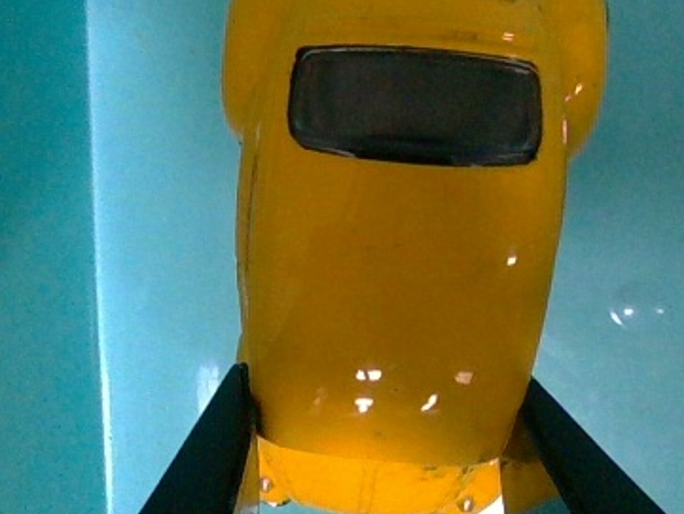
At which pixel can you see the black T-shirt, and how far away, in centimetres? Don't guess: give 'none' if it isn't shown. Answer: none
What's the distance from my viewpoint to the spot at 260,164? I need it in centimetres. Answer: 8.3
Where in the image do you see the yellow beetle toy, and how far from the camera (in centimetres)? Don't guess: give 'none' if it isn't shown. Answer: 402,226, 7.9 centimeters
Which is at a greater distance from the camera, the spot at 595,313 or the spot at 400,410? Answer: spot at 595,313
